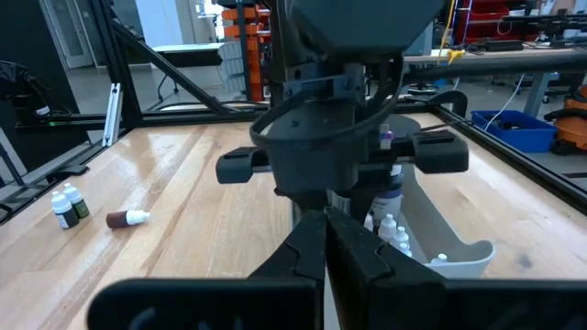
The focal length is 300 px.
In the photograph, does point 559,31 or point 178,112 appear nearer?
point 178,112

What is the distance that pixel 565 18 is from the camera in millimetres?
2243

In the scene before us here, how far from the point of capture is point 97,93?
138.03 inches

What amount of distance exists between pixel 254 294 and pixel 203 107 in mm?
769

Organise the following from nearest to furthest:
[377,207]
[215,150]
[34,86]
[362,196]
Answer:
[362,196], [377,207], [215,150], [34,86]

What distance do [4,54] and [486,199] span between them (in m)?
2.84

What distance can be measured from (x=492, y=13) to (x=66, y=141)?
4641 millimetres

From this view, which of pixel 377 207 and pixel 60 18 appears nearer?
pixel 377 207

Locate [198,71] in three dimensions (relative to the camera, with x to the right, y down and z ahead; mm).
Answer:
(-1192, -1166, 3668)

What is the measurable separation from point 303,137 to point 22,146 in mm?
2770

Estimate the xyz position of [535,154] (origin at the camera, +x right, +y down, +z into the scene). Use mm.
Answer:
(1789, -85, 2181)

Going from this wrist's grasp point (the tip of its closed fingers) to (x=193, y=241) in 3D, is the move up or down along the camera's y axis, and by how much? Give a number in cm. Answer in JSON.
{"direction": "down", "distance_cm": 6.8}

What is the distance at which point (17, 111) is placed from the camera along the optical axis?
0.67 metres

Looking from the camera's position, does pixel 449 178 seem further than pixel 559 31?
No

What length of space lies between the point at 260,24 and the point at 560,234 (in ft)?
7.34

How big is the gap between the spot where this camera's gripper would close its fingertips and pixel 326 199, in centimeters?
12.4

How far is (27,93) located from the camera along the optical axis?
0.66 metres

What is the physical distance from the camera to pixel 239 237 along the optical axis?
0.34m

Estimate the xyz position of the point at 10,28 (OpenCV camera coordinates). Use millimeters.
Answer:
(-1966, -948, 2039)

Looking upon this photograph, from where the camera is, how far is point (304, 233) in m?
0.08

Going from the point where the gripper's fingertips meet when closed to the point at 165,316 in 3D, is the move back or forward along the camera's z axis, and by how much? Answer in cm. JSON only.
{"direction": "back", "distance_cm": 7.3}

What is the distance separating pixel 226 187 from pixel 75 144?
113.40 inches

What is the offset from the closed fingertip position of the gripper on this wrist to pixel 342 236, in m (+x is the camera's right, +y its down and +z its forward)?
(0.002, 0.000, -0.029)

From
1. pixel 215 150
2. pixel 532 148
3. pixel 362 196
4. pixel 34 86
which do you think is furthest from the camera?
pixel 532 148

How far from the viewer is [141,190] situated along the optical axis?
0.44m

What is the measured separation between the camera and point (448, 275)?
19.4 cm

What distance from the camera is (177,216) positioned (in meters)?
0.38
